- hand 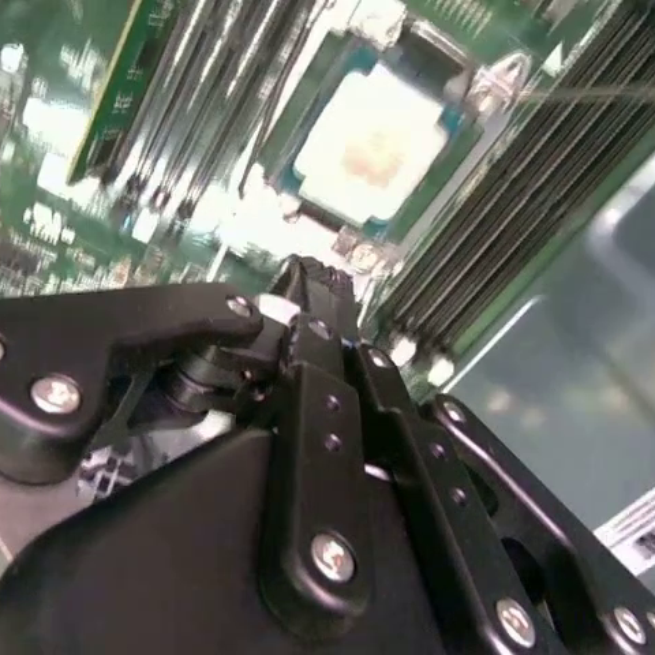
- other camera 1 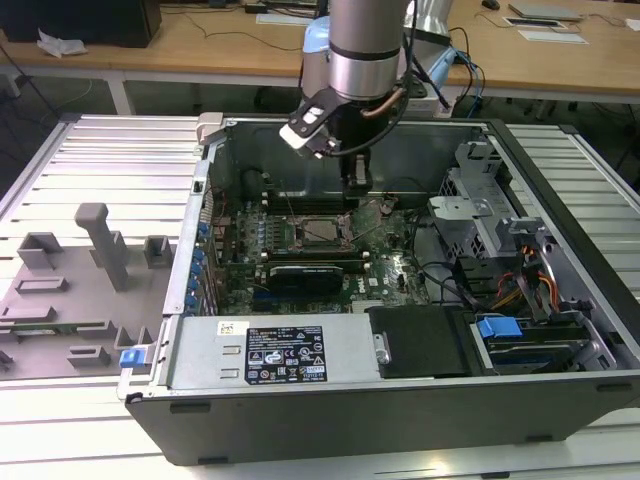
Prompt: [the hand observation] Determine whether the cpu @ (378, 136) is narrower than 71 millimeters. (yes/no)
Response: Yes

